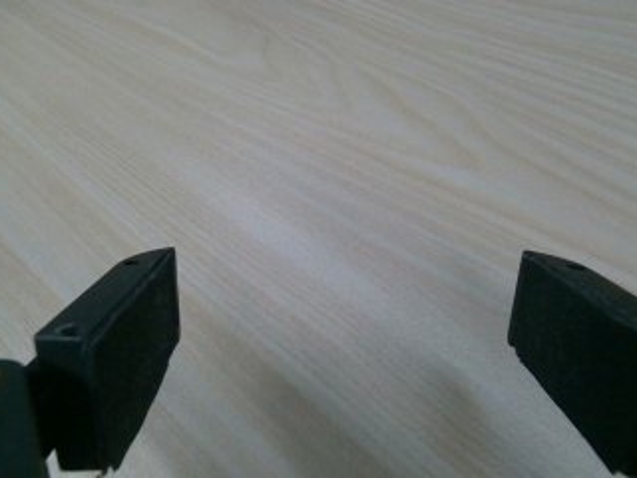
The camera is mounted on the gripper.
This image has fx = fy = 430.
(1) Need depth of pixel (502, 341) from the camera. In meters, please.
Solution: 0.129 meters
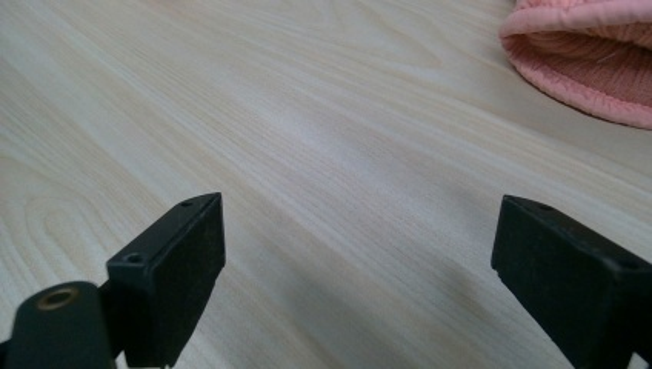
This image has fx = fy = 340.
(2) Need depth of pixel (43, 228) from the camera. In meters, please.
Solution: 0.142 meters
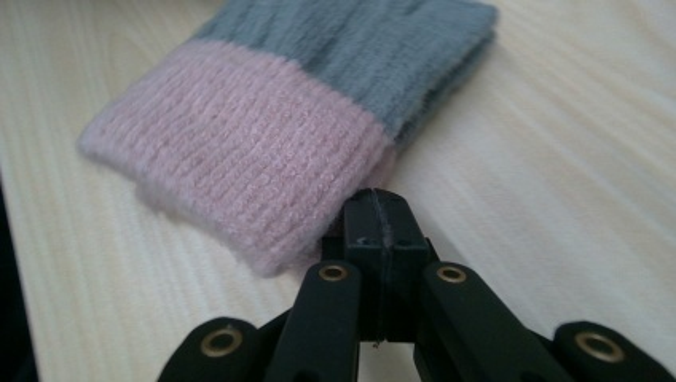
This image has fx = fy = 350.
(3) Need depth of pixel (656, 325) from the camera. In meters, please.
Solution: 0.096 meters
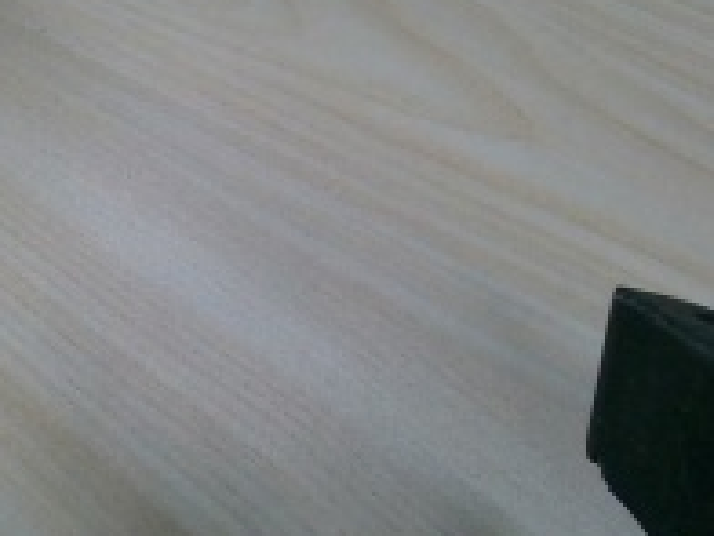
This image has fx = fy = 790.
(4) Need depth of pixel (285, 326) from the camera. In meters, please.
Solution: 0.142 meters
